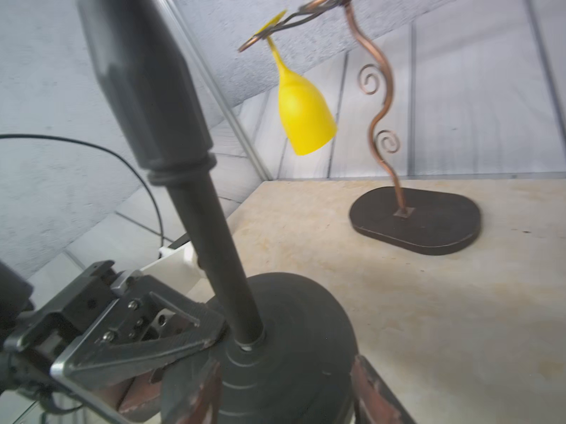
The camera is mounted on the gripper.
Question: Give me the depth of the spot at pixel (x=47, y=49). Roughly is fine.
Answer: 52 centimeters

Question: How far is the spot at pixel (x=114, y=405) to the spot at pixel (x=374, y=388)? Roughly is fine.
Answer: 15 centimeters

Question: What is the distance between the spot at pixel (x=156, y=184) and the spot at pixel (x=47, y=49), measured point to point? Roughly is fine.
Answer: 70 centimeters

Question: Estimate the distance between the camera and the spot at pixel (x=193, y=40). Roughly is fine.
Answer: 70 centimeters

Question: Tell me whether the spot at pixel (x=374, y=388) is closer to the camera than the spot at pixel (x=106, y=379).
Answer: yep

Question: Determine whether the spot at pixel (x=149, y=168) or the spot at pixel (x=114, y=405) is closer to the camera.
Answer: the spot at pixel (x=149, y=168)

